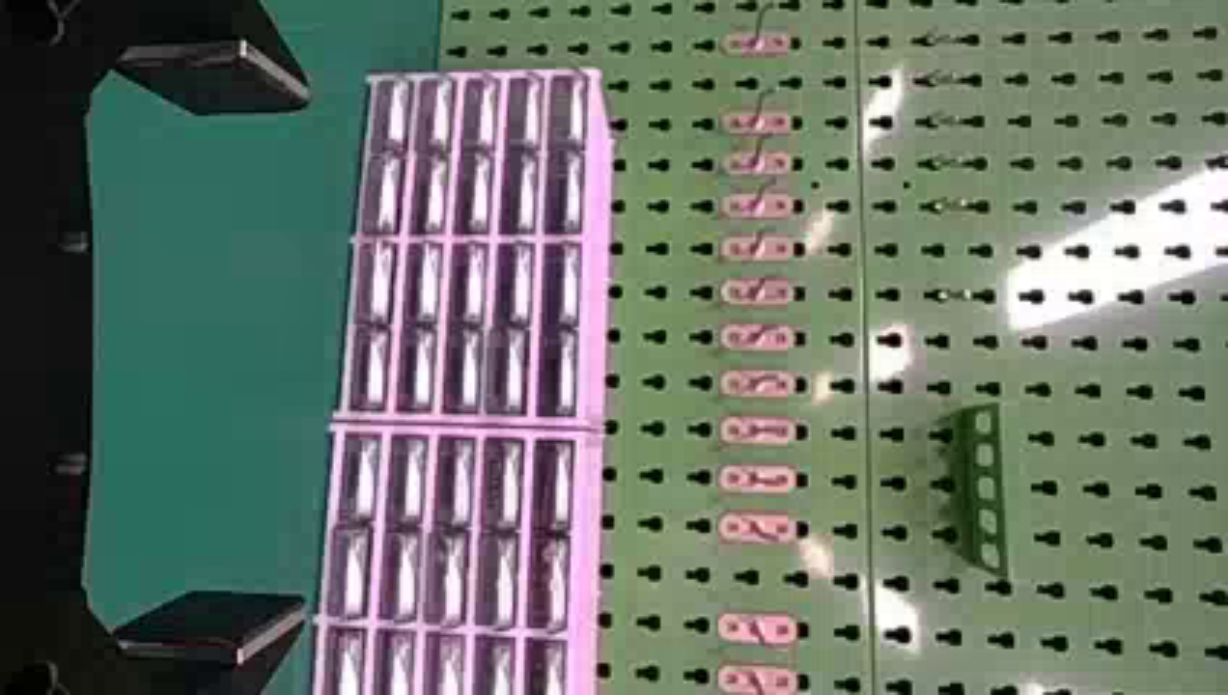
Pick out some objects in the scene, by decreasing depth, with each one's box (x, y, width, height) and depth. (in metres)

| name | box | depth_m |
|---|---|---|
| pink pegboard hook | [724, 3, 67, 55] | 0.721 |
| pink pegboard hook | [721, 87, 70, 49] | 0.707 |
| pink pegboard hook | [724, 133, 70, 44] | 0.700 |
| pink pegboard hook | [721, 177, 73, 43] | 0.690 |
| pink pegboard hook | [721, 232, 73, 29] | 0.685 |
| pink pegboard hook | [721, 278, 75, 29] | 0.680 |
| green pegboard | [440, 0, 788, 695] | 0.678 |
| pink pegboard hook | [721, 324, 78, 29] | 0.673 |
| pink pegboard hook | [721, 371, 73, 29] | 0.666 |
| pink pegboard hook | [721, 417, 81, 29] | 0.659 |
| pink pegboard hook | [718, 463, 78, 32] | 0.648 |
| pink pegboard hook | [718, 513, 78, 31] | 0.642 |
| pink pegboard hook | [718, 614, 81, 35] | 0.625 |
| pink drawer organizer | [313, 70, 298, 625] | 0.506 |

